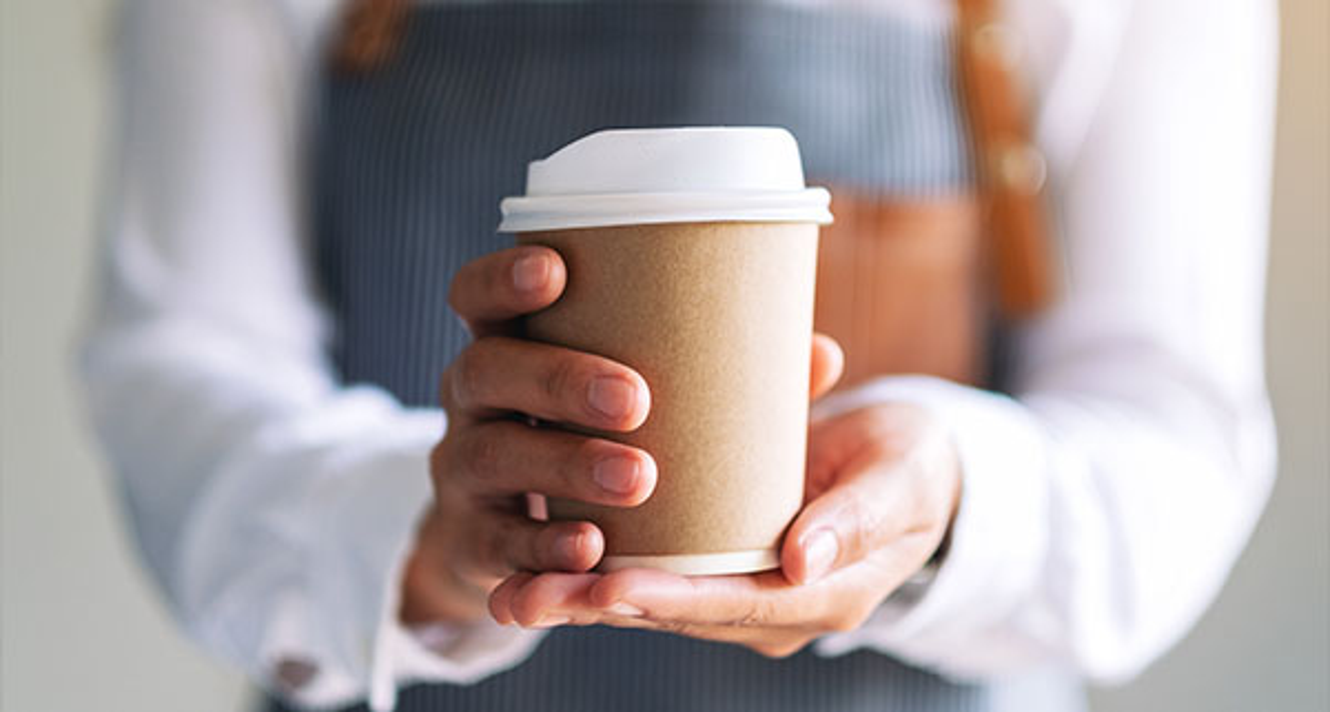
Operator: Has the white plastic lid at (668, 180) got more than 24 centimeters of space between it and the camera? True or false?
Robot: True
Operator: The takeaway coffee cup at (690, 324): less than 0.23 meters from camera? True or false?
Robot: False
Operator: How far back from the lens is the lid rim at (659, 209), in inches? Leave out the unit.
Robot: 21.1
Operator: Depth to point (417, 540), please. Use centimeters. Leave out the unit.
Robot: 72.8
